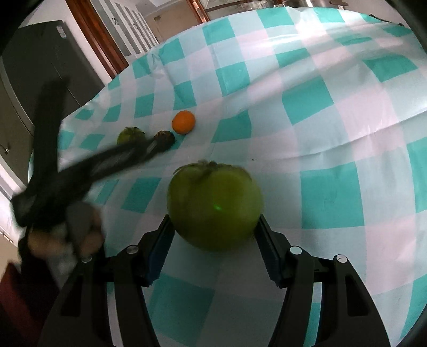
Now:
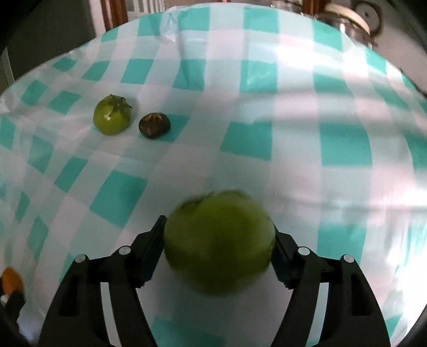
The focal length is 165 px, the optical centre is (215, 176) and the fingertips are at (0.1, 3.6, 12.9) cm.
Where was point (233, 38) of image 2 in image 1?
[204, 56]
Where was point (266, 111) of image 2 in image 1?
[245, 101]
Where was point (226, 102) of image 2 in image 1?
[215, 107]
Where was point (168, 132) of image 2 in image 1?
[174, 143]
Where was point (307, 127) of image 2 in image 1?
[276, 99]
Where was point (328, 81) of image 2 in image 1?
[289, 54]
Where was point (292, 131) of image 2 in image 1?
[266, 107]
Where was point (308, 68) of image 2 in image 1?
[270, 52]
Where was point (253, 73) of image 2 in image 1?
[228, 76]
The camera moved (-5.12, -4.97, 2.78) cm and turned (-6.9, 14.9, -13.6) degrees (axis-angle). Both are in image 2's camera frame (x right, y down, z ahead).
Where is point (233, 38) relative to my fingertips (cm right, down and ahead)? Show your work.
Same point in image 1: (204, 56)
Lens distortion: noticeable, but triangulation still works here
Without the rotation = (204, 56) rotated by (6.9, -14.9, 13.6) degrees = (192, 14)
Disparity in x = 192 - 233 = -41 px
Pixels from centre = 192 - 215 = -23 px
Depth = (focal length × move right - pixels from centre × move ahead) / disparity = (165 × (-5.12) - (-23) × 2.78) / (-41) = (-844.8 - (-63.94)) / (-41) = -780.86 / (-41) = 19.0 cm
Right of the camera ≈ 3.0 cm
Down from the camera ≈ -21.8 cm
Offset = (right, down, depth) - fingertips = (3.0, -21.8, 19.0) - (0.1, 3.6, 12.9) = (2.9, -25.4, 6.1) cm
Between the fingers? no
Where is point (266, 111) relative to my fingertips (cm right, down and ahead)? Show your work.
Same point in image 1: (245, 101)
Lens distortion: small
Without the rotation = (245, 101) rotated by (6.9, -14.9, 13.6) degrees = (222, 83)
Disparity in x = 222 - 266 = -44 px
Pixels from centre = 222 - 215 = 7 px
Depth = (focal length × move right - pixels from centre × move ahead) / disparity = (165 × (-5.12) - 7 × 2.78) / (-44) = (-844.8 - 19.46) / (-44) = -864.26 / (-44) = 19.6 cm
Right of the camera ≈ 6.8 cm
Down from the camera ≈ -8.6 cm
Offset = (right, down, depth) - fingertips = (6.8, -8.6, 19.6) - (0.1, 3.6, 12.9) = (6.7, -12.2, 6.7) cm
Between the fingers? no
